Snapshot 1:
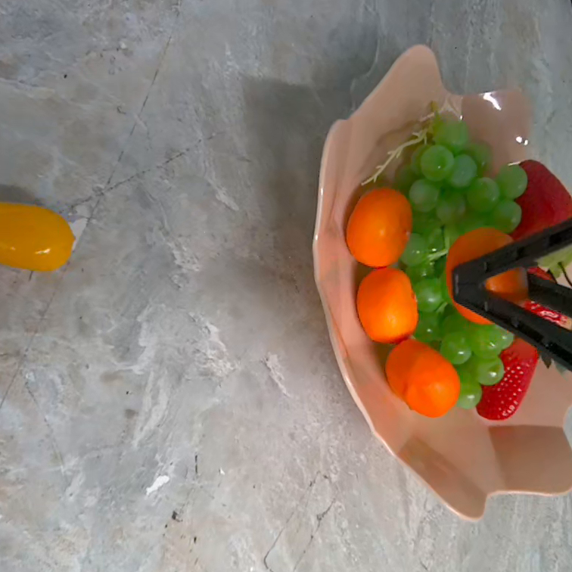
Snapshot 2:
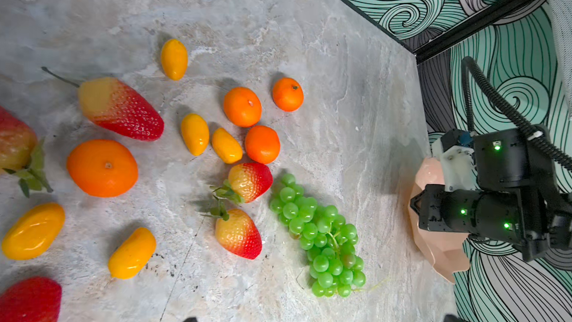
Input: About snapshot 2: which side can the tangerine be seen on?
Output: left
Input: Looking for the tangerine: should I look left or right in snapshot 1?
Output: right
